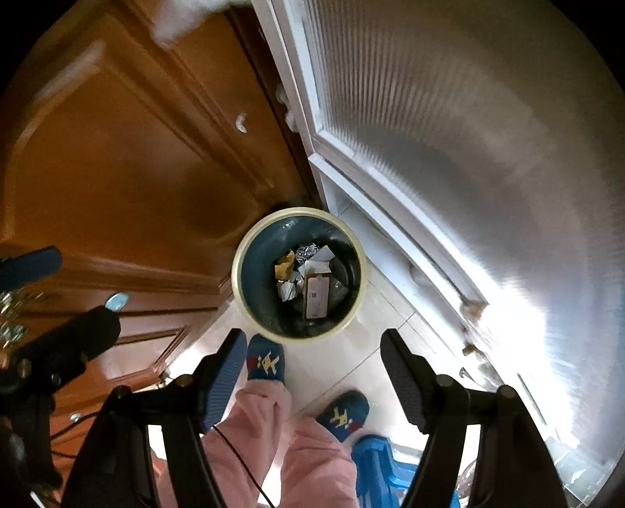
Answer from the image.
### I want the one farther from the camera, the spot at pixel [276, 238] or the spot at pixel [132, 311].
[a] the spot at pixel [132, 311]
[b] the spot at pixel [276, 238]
[b]

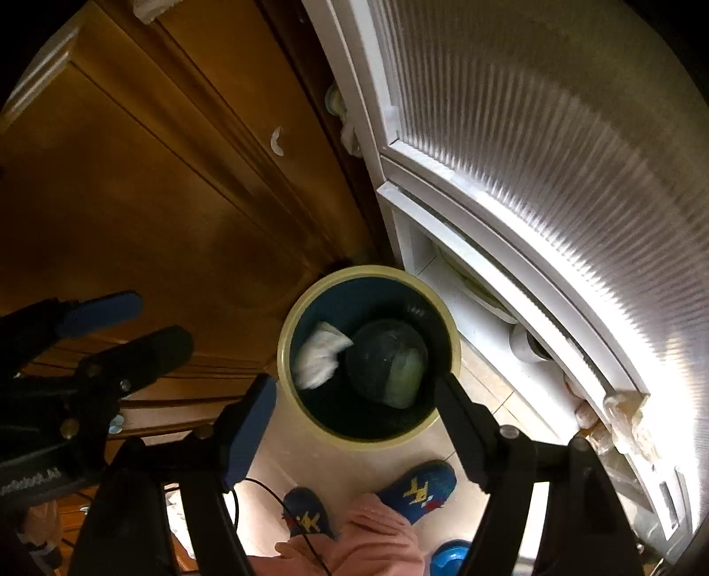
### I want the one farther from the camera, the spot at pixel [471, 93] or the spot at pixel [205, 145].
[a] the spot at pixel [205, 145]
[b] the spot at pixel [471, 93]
[a]

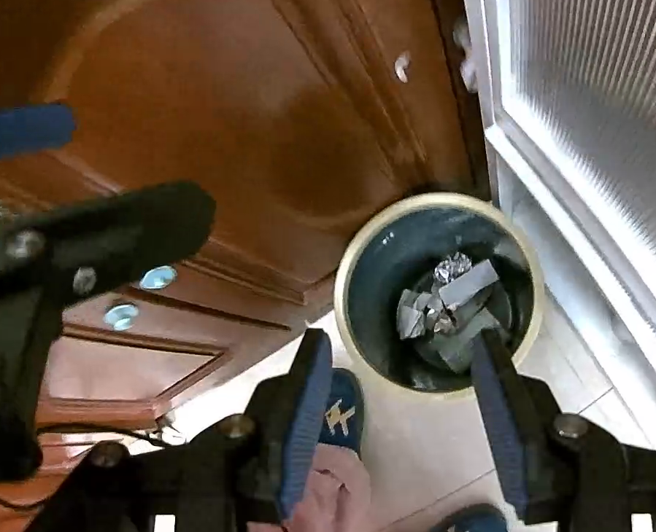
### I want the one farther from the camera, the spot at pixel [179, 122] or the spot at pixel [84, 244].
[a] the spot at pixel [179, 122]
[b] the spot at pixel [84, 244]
[a]

